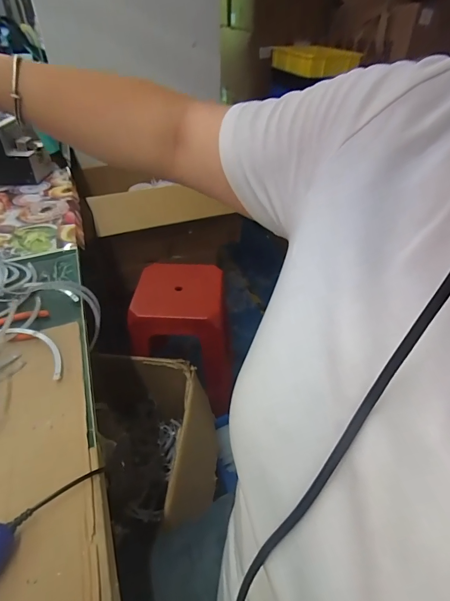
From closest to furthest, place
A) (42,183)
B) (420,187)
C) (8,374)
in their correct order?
(420,187)
(8,374)
(42,183)

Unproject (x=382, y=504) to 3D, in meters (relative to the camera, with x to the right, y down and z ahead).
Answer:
(0.069, 0.089, 0.147)

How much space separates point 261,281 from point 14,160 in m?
1.328

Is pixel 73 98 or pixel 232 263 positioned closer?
pixel 73 98

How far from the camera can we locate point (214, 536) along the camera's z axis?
418 mm

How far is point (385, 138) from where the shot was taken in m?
0.200

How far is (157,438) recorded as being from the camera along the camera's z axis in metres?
0.860

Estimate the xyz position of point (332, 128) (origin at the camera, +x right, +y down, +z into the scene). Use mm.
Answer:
(71, -113, 223)

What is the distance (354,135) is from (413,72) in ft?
0.149

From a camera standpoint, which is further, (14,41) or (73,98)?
(14,41)

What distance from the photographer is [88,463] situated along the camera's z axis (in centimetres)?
36.8

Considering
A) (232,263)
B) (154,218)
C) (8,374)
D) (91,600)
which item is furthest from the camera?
(232,263)

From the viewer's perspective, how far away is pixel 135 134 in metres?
0.327

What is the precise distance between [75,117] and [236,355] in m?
1.127

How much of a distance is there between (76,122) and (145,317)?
0.679m

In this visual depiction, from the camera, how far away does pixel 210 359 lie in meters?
1.152

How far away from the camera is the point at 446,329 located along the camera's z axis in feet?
0.487

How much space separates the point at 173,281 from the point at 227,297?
2.471 feet

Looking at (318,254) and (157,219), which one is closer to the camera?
(318,254)

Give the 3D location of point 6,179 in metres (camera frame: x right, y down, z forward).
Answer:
(-0.606, -0.335, 0.934)

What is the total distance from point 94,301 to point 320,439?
524 mm

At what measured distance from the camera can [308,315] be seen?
0.206 metres

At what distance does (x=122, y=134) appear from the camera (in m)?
0.330
